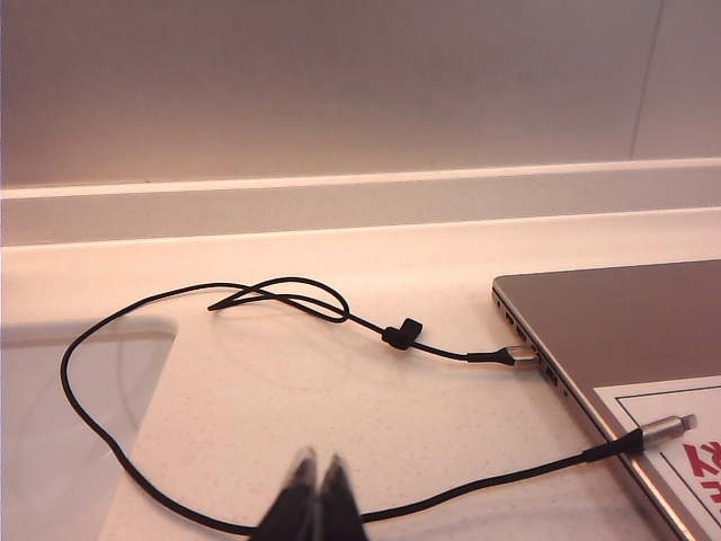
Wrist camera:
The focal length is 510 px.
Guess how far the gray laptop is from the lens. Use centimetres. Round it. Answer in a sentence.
Looking through the camera, the gray laptop is about 31 centimeters away.
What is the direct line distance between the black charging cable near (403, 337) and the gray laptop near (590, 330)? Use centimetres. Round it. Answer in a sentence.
distance from the black charging cable near (403, 337) to the gray laptop near (590, 330) is roughly 11 centimeters
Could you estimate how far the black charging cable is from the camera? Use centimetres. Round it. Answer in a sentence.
The distance from the camera to the black charging cable is 32 centimeters.
